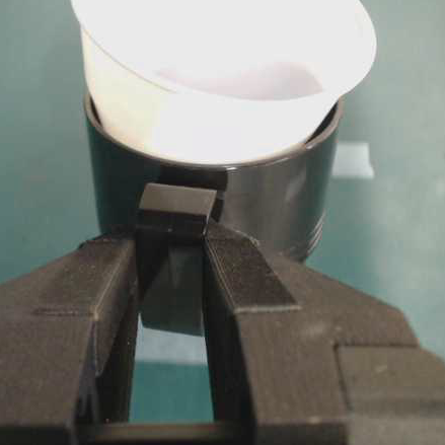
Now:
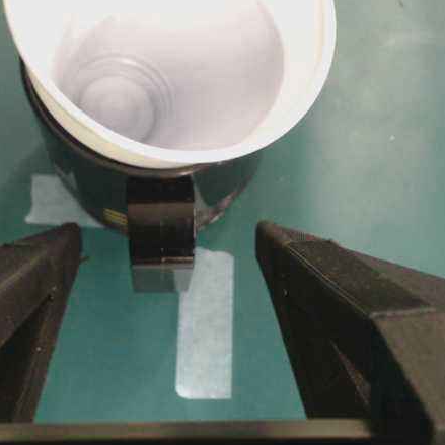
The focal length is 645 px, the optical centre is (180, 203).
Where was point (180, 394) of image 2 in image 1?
out of view
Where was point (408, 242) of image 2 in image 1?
out of view
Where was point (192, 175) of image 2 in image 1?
moved
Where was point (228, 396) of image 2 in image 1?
out of view
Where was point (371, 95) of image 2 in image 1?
[425, 237]
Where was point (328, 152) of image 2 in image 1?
[389, 288]
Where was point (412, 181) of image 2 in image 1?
out of view
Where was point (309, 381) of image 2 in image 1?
on the gripper
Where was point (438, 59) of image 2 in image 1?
out of view
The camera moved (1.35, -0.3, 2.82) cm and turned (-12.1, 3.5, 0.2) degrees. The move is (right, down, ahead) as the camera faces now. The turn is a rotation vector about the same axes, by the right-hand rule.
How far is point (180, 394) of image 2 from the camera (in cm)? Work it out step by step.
Match in image 1: out of view, so can't triangulate
Depth by eye ≈ 20.5 cm
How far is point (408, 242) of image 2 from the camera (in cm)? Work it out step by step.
Match in image 1: out of view, so can't triangulate
Depth by eye ≈ 22.6 cm
